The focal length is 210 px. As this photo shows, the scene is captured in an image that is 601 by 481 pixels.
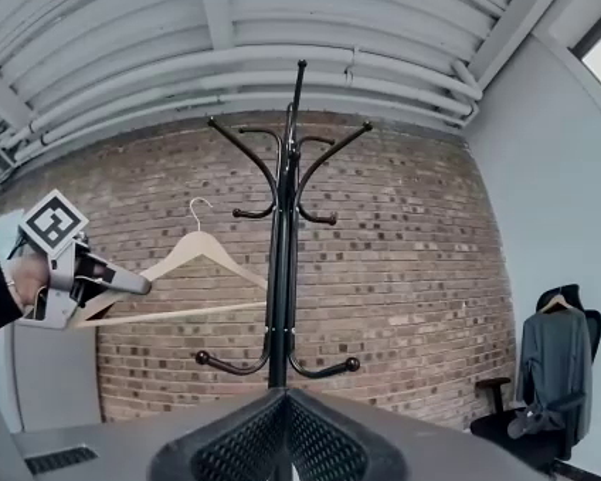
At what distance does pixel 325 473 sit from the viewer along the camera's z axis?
5.7cm

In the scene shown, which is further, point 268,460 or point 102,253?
point 102,253

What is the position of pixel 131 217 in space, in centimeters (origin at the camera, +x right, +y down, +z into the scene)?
(-99.7, -16.9, 107.7)

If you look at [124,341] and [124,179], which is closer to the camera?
[124,341]

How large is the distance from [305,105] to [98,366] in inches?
83.35

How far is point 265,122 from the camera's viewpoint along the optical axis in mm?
1414

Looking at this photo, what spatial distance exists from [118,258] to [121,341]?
0.462m

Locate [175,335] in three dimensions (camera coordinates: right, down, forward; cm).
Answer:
(-62.4, 45.4, 89.0)

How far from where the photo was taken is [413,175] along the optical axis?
4.532ft

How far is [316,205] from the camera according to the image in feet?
3.961

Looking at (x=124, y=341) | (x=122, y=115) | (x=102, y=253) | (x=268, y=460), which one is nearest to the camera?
(x=268, y=460)

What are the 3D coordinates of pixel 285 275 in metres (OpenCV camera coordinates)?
(-0.027, 0.064, 0.385)

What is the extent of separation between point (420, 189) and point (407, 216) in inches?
10.23

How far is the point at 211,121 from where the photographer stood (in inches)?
16.86

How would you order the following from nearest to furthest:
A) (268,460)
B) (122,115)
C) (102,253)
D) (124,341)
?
(268,460) < (124,341) < (102,253) < (122,115)

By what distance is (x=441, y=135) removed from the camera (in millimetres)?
1609

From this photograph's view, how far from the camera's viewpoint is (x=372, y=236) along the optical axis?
1179 millimetres

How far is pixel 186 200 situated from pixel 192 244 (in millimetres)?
939

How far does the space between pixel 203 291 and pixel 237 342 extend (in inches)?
12.05

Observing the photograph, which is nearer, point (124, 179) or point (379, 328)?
point (379, 328)

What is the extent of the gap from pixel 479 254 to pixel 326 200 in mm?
1124

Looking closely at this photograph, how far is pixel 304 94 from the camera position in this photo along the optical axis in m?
1.336

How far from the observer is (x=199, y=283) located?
0.993 meters
